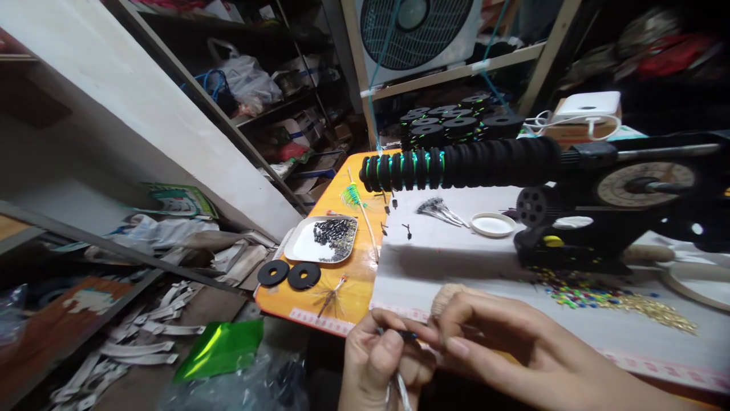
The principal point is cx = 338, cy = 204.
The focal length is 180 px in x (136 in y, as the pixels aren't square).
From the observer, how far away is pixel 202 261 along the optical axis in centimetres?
84.7

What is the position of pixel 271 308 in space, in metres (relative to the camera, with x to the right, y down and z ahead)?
(-0.104, 0.215, 0.283)

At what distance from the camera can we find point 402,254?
28.2cm

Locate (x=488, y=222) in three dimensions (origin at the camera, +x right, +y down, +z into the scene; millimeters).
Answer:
(234, 39, 284)

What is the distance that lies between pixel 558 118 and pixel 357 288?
546 millimetres

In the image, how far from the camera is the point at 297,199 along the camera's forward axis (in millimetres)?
1123

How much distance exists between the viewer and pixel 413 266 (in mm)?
263

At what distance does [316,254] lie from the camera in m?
0.343

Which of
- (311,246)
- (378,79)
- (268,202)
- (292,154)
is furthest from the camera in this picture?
(292,154)

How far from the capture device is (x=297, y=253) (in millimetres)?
361

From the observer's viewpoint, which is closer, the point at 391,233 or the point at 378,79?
the point at 391,233

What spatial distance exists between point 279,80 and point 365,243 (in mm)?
1390

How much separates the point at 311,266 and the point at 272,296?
0.281ft

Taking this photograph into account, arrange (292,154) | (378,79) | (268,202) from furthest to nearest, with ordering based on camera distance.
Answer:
(292,154), (268,202), (378,79)

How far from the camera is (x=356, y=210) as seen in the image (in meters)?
0.418

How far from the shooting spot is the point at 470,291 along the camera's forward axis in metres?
0.156

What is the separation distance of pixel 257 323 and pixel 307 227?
2.644 feet

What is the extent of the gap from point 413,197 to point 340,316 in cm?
30.8

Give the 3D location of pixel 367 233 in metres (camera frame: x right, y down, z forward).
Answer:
(0.057, 0.077, 0.353)

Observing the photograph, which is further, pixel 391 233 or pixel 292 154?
pixel 292 154

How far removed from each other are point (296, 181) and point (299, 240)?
1.156 metres

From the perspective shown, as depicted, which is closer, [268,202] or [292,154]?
[268,202]

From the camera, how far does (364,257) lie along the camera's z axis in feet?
1.015
